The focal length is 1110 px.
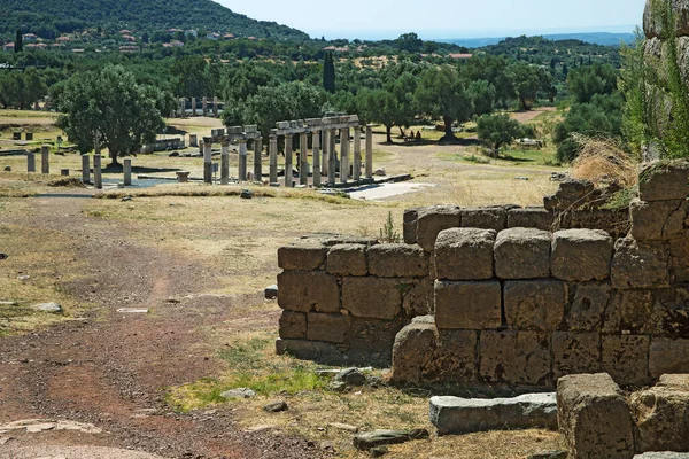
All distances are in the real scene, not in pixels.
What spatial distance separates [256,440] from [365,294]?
4.16 meters

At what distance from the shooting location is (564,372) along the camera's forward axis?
43.6ft

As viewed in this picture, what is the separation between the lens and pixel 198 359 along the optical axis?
16203mm

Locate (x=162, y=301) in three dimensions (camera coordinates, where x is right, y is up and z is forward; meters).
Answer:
(-3.63, -1.43, 22.08)

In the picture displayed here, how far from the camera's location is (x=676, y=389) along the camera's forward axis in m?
10.4

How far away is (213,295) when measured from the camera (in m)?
22.8

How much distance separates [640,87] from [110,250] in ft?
57.4

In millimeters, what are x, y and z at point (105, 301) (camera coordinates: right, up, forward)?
(-4773, -1431, 22078)

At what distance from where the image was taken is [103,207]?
127 feet

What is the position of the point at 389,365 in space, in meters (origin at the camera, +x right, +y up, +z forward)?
(0.63, -1.89, 15.38)

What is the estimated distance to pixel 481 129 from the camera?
78875 millimetres

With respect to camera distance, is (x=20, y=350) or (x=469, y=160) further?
(x=469, y=160)

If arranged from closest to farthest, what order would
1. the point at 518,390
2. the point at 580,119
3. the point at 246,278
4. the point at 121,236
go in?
the point at 518,390 → the point at 246,278 → the point at 121,236 → the point at 580,119

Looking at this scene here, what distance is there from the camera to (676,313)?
1306cm

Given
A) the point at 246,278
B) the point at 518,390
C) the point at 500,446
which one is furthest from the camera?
the point at 246,278

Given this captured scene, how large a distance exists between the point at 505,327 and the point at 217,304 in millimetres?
9376

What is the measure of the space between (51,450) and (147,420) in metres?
1.86

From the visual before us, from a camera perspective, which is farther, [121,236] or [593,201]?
[121,236]

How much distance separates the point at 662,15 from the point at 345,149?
47880 mm

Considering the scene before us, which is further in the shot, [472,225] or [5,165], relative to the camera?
[5,165]

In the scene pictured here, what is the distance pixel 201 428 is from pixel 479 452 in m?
3.40

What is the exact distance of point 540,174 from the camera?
60.1m

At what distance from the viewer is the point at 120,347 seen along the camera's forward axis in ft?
56.1
